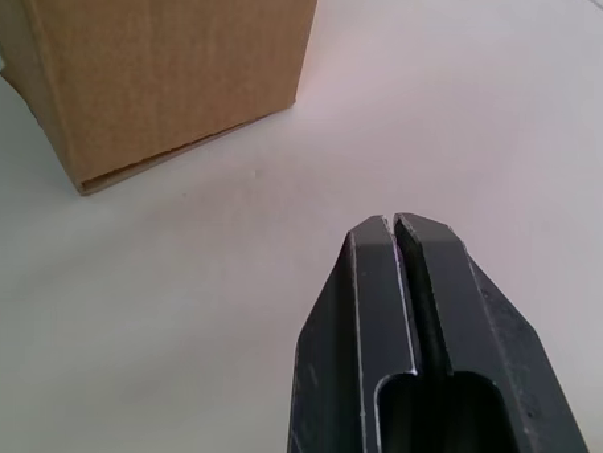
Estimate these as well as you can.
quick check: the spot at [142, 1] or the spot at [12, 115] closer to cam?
The spot at [142, 1] is in front.
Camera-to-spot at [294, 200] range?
14.0 centimeters or so.
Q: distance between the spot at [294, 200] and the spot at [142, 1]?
6.0 centimeters
